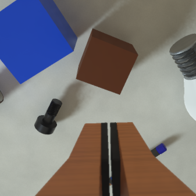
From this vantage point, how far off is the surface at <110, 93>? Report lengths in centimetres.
24.0 centimetres
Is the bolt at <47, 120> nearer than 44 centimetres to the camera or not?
yes
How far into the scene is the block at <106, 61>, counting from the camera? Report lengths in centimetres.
19.2 centimetres
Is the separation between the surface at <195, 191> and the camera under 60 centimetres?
yes
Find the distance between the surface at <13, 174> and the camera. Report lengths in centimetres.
27.8 centimetres
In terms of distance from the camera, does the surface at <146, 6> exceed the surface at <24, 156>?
no
